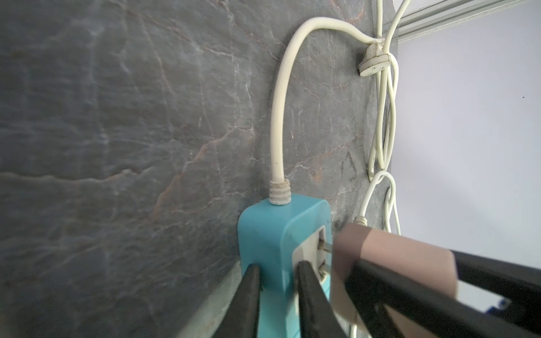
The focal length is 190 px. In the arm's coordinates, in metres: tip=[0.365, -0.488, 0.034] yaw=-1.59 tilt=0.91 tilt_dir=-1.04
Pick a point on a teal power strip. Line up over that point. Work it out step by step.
Teal power strip: pixel (275, 228)
Going straight down, the gripper lands at: (272, 275)
Offset right in the picture ≈ -0.002 m
Offset up in the picture ≈ 0.024 m
Picture right, in the arm's axes = (cos(yaw), sin(yaw)) = (cos(-1.59), sin(-1.59)) = (-0.019, -1.000)
Picture up, in the arm's axes = (-sin(yaw), cos(yaw)) = (1.000, -0.019)
Move = offset right × picture right + offset up × picture up = -0.002 × (-0.019, -1.000) + 0.024 × (1.000, -0.019) = (0.024, 0.002) m
Target = tip + move = (0.365, -0.488) + (0.024, 0.002) = (0.389, -0.486) m
Length of the move = √(0.024² + 0.002²) = 0.024 m
Lined up to begin with (within 0.02 m)? 0.024 ≥ 0.02, so no
